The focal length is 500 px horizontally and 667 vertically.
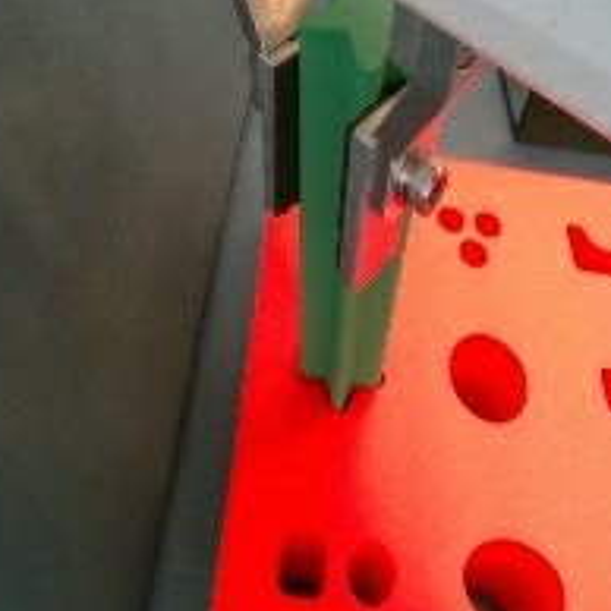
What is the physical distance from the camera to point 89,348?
20.5cm

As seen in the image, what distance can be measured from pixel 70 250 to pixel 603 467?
23.3 cm

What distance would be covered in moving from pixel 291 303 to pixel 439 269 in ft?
0.251

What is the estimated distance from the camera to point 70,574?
17.7 cm

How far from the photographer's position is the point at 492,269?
25.1 cm

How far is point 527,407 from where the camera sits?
0.704 feet

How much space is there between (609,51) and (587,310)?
20.8 centimetres

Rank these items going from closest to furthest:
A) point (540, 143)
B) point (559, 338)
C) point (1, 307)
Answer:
point (1, 307)
point (559, 338)
point (540, 143)

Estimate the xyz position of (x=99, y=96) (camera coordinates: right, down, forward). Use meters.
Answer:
(-0.101, -0.077, 0.239)

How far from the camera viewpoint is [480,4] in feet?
0.231

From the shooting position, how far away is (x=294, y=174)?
14.5 centimetres

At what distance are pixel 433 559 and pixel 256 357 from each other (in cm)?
9.4

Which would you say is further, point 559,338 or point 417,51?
point 559,338

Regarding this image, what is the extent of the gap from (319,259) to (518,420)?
113 mm

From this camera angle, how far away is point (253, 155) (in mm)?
346

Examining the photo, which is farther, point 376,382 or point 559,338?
point 559,338

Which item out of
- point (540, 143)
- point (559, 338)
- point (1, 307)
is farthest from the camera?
point (540, 143)

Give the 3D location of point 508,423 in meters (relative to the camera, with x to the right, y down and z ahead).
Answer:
(0.087, 0.038, 0.210)

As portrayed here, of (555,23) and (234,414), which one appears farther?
(234,414)

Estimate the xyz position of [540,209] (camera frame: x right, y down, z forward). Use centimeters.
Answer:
(13.0, -4.0, 27.5)

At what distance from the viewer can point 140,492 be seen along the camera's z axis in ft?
0.684

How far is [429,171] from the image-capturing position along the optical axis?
11.0 centimetres

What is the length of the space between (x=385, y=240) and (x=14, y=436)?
0.140m
